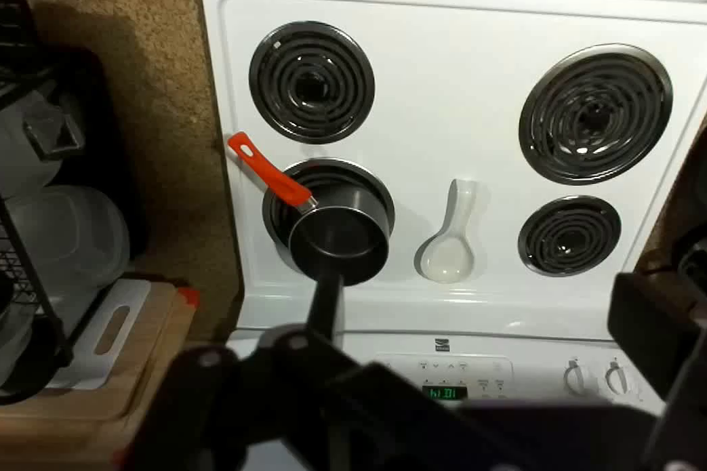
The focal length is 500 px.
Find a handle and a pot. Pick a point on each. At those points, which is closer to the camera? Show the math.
Handle: pixel (289, 190), depth ≈ 75.2 cm
Pot: pixel (340, 229), depth ≈ 83.5 cm
Compare the depths: 75.2 < 83.5
Closer to the camera: handle
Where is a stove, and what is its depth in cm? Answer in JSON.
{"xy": [533, 98], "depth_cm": 75.8}
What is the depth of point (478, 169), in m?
0.83
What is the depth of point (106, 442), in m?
0.70
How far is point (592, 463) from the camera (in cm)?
8.2
